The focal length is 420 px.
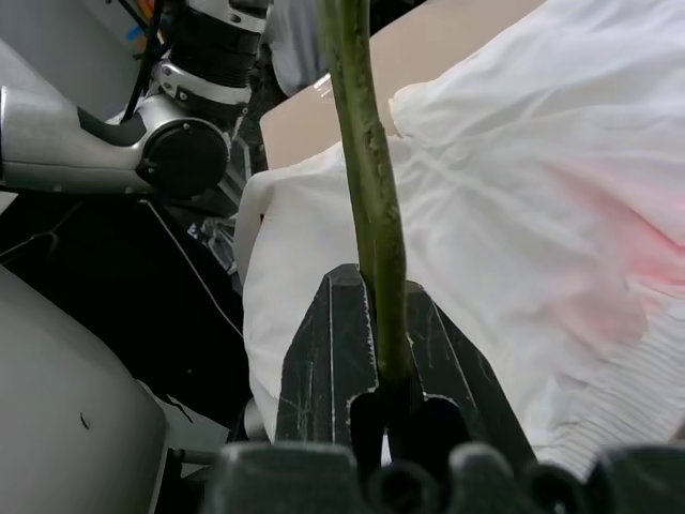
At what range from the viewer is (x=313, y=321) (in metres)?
0.07

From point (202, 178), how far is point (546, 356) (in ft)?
0.86

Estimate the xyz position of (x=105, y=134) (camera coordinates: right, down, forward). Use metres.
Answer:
(-0.164, -0.086, 0.296)

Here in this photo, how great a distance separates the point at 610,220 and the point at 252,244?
0.888ft

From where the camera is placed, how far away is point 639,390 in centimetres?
16.6

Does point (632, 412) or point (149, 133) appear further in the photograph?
point (149, 133)

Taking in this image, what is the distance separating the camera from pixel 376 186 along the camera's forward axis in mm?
62

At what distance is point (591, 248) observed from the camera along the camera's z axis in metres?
0.21

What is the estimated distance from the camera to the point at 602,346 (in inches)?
7.21

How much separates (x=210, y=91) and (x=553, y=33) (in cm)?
28.6

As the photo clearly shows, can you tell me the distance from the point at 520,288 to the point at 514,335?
28mm

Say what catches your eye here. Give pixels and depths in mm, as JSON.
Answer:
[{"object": "shorts", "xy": [534, 214], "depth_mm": 245}]

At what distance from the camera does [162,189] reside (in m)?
0.32

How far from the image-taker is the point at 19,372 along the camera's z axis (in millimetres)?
215

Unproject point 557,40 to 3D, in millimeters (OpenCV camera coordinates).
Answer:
(181, -177, 344)

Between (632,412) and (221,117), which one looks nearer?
(632,412)

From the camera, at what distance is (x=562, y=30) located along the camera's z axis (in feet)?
1.14
